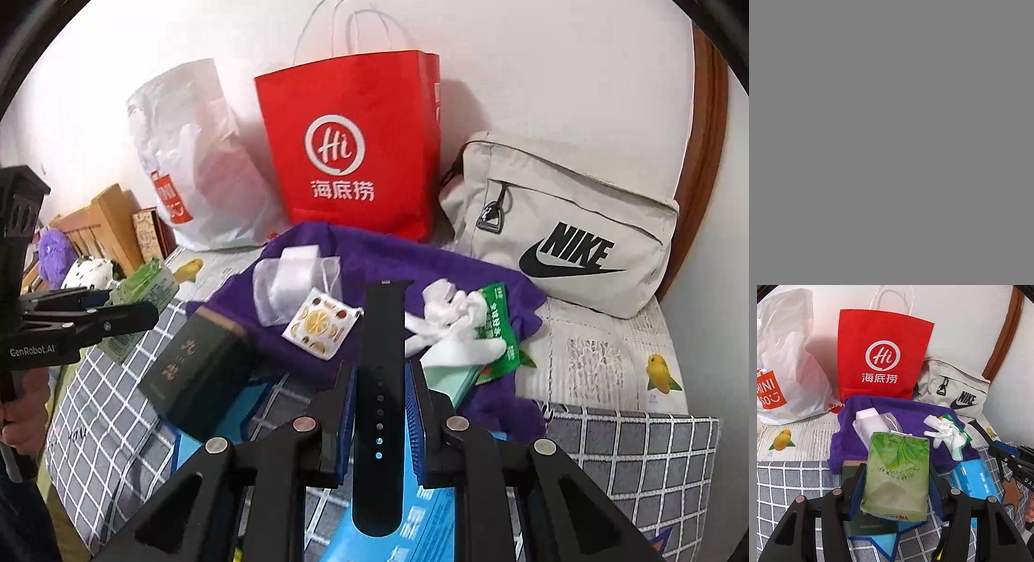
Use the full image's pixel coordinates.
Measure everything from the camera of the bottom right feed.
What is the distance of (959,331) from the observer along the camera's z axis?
39.0cm

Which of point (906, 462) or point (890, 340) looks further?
point (890, 340)

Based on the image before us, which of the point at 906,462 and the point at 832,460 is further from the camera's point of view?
the point at 832,460

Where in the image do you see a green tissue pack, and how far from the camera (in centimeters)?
(898, 472), 9.8 centimeters

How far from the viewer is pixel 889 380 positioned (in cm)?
35.1

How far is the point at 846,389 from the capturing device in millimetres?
347

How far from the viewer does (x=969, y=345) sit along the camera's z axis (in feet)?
1.461

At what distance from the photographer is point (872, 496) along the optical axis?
0.086 meters

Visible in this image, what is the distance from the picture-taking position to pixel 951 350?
45.5 centimetres

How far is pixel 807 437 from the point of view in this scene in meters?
0.268

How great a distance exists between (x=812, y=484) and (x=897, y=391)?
1.073 ft

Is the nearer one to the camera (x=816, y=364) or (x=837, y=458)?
(x=837, y=458)

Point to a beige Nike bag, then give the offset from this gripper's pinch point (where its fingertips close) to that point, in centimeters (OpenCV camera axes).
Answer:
(955, 391), offset (20.3, -15.4, 27.4)

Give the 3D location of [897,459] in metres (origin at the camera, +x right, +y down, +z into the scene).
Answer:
(0.001, 0.030, 0.104)

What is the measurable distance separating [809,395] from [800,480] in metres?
0.187

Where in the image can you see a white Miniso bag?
[774, 370]

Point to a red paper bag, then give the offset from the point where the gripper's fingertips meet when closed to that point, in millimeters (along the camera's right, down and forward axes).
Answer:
(881,359), offset (-35, -204, 173)

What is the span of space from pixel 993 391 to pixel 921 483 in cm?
76.3

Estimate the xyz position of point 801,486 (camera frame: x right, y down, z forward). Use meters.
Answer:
(-0.181, 0.116, 0.181)

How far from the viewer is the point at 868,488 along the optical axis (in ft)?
0.294

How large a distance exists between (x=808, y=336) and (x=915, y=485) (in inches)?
12.50

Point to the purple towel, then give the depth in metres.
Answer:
(911, 415), 0.394 metres
